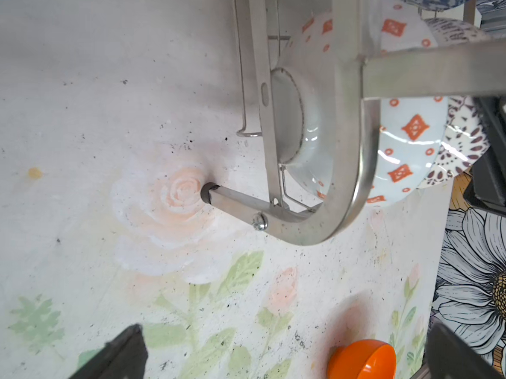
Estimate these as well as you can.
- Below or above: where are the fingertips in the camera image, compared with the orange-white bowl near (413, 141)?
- Below
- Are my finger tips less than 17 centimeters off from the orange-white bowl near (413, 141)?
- Yes
